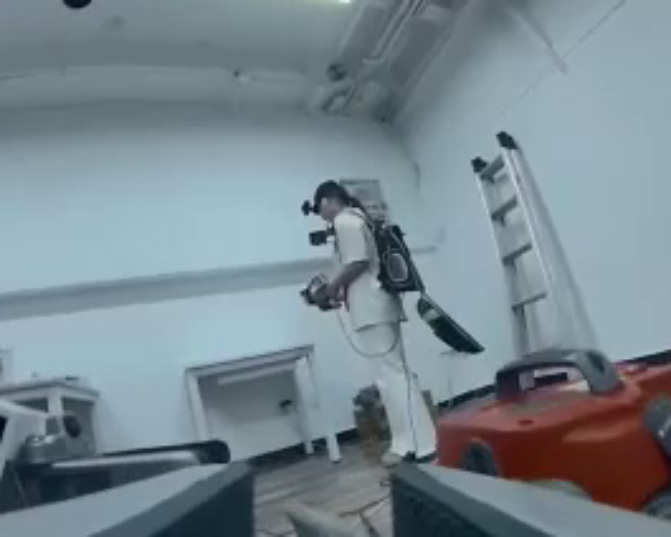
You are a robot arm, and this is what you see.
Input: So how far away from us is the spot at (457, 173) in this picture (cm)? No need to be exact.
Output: about 353 cm
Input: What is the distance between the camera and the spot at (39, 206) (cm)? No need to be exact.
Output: about 245 cm
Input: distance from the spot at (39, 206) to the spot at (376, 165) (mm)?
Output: about 3103 mm
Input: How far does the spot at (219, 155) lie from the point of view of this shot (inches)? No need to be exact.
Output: about 127 in
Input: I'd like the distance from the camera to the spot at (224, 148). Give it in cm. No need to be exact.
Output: about 327 cm
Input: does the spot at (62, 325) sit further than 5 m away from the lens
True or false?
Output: false
